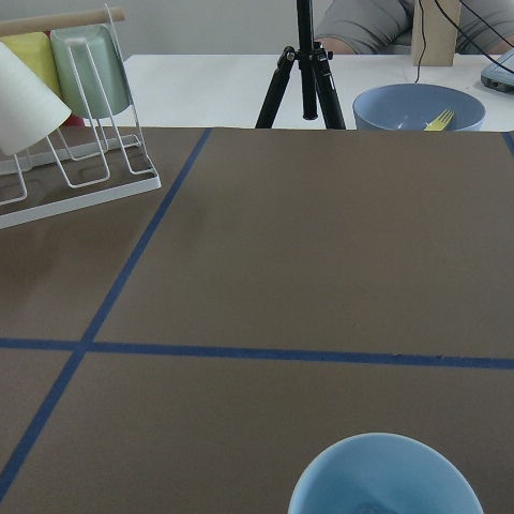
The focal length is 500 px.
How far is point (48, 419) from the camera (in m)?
0.328
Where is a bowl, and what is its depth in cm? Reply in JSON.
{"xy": [397, 106], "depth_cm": 81.6}
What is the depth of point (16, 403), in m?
0.338
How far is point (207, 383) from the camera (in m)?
0.349
